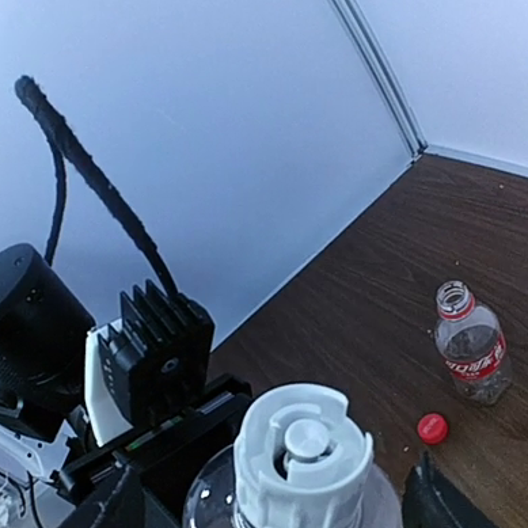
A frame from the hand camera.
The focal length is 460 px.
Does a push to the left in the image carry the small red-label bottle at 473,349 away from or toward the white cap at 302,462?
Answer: Toward
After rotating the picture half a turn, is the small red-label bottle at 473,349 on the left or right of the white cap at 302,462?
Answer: Left
